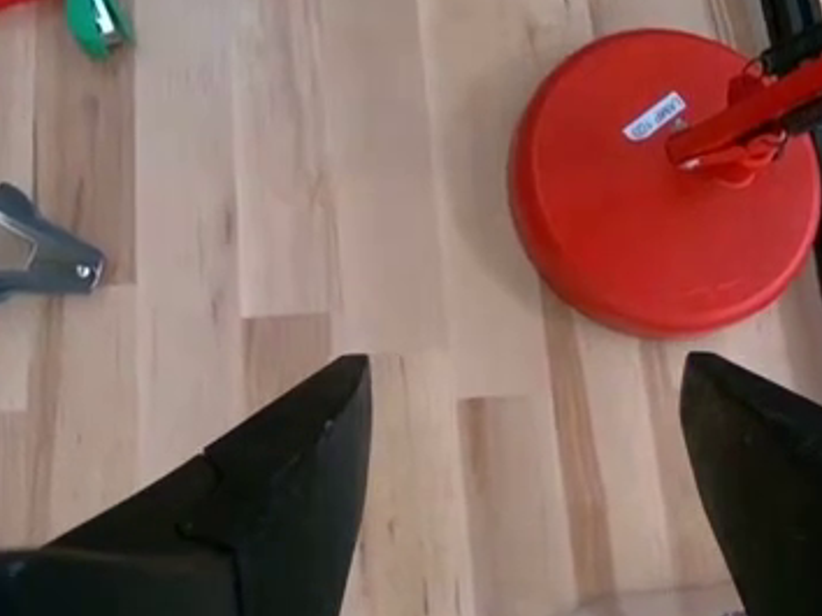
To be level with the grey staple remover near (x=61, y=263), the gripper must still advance 0.192 metres.
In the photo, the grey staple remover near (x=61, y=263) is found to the left of the gripper.
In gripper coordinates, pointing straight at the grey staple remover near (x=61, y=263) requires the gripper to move down.
